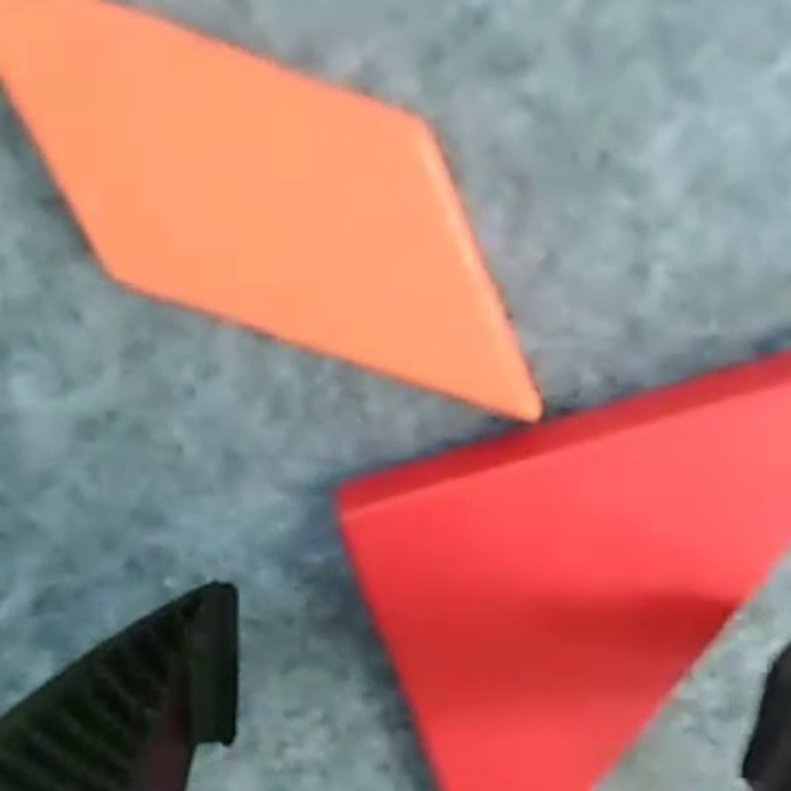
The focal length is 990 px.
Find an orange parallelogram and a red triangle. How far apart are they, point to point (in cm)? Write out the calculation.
Orange parallelogram: at (277, 201), depth ≈ 10.0 cm
Red triangle: at (550, 570), depth ≈ 11.6 cm
Offset across the image ≈ 5.0 cm
Depth offset = 11.6 - 10.0 = 1.6 cm
Straight-line distance = sqrt(offset across the image^2 + depth offset^2) = sqrt(5.0^2 + 1.6^2) = 5.2 cm
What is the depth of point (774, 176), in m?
0.11
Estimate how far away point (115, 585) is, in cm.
12.8
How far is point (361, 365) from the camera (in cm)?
11.5
